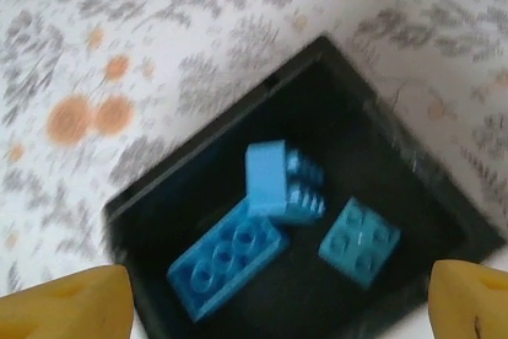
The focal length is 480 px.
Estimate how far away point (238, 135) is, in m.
0.239
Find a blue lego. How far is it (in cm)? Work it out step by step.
Pixel: (360, 243)
Edges: (341, 270), (377, 215)
Size in pixels = sqrt((377 - 341)^2 + (270 - 215)^2) = 66 px
True size: about 3.4 cm
Depth = focal length * true size / size in pixels = 480 * 3.4 / 66 = 24.7 cm
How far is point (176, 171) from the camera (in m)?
0.233
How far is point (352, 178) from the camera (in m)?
0.278
